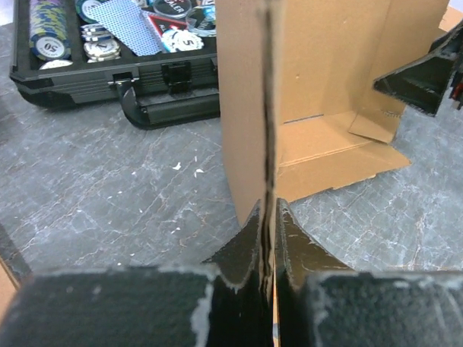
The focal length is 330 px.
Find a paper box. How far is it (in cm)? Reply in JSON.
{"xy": [357, 28], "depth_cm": 35.9}
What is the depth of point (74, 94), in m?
0.36
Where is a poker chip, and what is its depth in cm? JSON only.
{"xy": [180, 41], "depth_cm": 40.8}
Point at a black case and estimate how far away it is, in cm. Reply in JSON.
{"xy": [169, 79], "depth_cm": 38.9}
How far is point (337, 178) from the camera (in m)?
0.38
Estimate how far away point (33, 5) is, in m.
0.39
